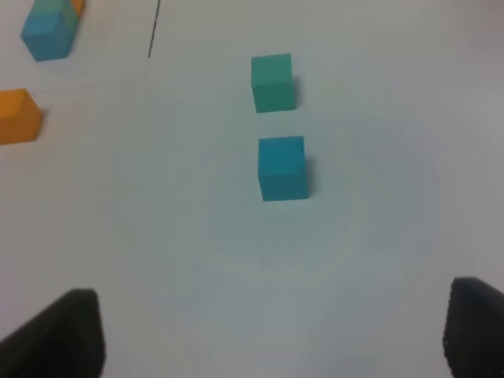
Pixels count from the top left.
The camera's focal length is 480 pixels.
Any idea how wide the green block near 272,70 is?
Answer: Around 3.7 cm, I'd say.
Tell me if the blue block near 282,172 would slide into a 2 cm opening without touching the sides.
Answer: Nope
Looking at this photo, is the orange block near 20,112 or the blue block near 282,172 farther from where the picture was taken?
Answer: The orange block is deeper.
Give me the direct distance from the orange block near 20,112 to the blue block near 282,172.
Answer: Best guess: 25.2 cm.
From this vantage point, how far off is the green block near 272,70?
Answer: Depth: 44.6 cm.
